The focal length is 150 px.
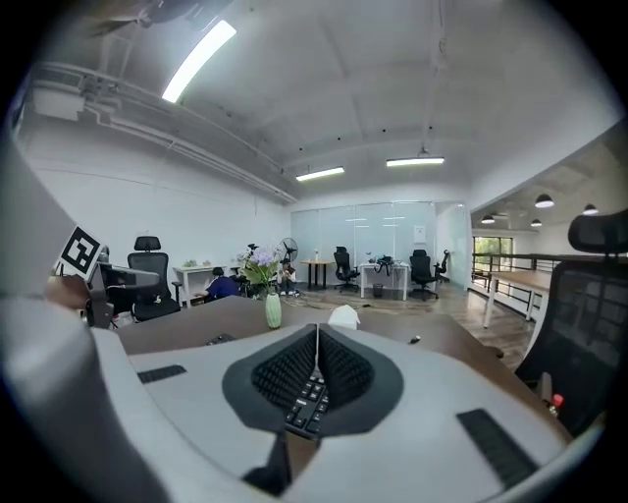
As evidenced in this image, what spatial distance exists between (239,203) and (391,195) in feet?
12.997

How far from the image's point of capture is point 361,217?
13.005 ft

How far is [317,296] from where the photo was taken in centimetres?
325.8

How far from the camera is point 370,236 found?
3.846 m

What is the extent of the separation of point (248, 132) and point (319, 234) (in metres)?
3.254

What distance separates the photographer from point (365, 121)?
2.428 meters

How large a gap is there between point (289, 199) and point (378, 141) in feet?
10.107

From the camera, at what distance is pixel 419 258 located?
10.207 feet

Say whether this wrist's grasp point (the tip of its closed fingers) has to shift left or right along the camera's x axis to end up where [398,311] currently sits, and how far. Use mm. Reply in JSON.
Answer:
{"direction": "right", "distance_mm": 1383}

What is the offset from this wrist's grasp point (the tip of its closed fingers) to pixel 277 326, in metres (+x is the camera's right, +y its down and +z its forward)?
(-0.145, 0.231, 0.402)

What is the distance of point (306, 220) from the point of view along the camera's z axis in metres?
4.669

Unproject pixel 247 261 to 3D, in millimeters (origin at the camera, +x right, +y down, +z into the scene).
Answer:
(-239, 37, 476)

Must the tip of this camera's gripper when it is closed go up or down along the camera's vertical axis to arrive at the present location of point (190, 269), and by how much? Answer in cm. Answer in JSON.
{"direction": "down", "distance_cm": 23.8}

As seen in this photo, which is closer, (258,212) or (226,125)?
(226,125)

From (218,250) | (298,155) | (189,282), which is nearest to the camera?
(189,282)

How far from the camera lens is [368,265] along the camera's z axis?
2995 millimetres

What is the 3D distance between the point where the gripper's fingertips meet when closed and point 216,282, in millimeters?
2284

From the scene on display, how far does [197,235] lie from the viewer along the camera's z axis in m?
2.427

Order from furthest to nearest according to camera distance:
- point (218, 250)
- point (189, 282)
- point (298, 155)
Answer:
1. point (298, 155)
2. point (218, 250)
3. point (189, 282)

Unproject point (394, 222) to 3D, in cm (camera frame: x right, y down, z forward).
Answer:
(203.0, -74.7, 359.8)

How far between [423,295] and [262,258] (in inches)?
137.51

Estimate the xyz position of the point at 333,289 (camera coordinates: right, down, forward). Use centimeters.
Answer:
(40.1, 99.7, 375.4)

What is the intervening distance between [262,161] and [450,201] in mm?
5153

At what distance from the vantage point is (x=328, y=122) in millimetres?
2539

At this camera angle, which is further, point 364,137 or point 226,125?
point 364,137

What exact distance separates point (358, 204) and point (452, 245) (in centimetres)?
303.1
